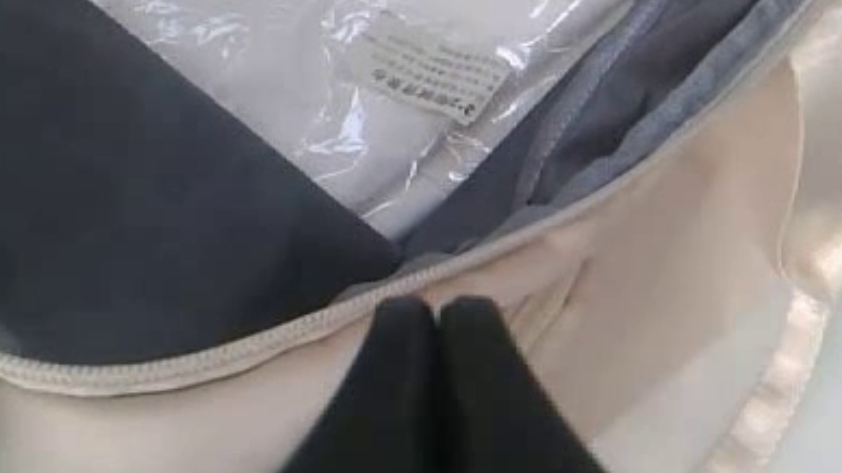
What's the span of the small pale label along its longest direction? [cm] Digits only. 4.8
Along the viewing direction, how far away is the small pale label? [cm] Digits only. 33.5
